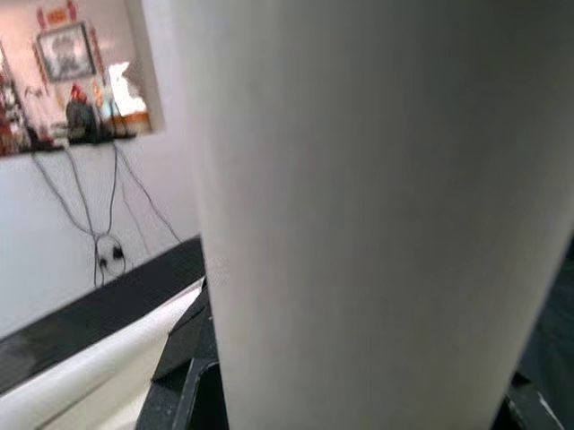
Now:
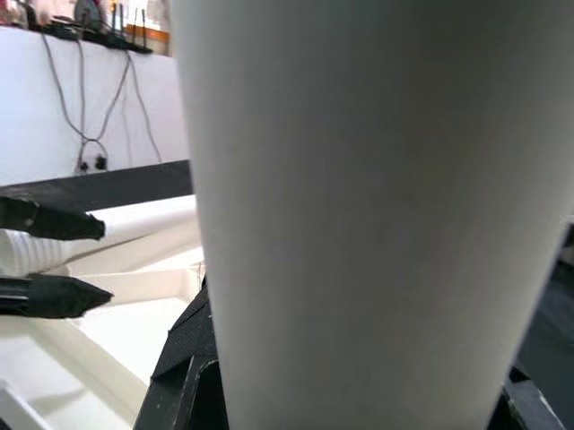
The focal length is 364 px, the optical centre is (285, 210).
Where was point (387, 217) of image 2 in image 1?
out of view
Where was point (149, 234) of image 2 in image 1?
[100, 384]
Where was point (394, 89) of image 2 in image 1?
out of view
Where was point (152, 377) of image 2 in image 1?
on the gripper
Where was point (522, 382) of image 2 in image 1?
on the gripper
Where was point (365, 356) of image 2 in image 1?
out of view
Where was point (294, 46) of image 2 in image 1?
out of view
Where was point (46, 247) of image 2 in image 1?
out of view
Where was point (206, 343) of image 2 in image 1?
on the gripper
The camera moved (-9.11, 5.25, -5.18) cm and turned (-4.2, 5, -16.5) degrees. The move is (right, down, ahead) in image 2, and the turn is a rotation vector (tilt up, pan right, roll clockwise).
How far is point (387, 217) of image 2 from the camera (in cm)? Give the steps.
In image 1: out of view, so can't triangulate
Estimated depth: about 4.3 cm
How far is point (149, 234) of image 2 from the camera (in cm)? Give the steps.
In image 1: (100, 384)
Lens distortion: small
With the camera's turn undone = (100, 384) rotated by (4.2, -5, 16.5) degrees = (24, 296)
Disparity in x = 24 - 149 = -125 px
Pixels from centre = 24 - 285 = -261 px
Depth = (focal length * move right - pixels from centre * move ahead) / disparity = (364 * (-9.11) - (-261) * (-5.18)) / (-125) = (-3316.04 - 1351.98) / (-125) = -4668.02 / (-125) = 37.3 cm
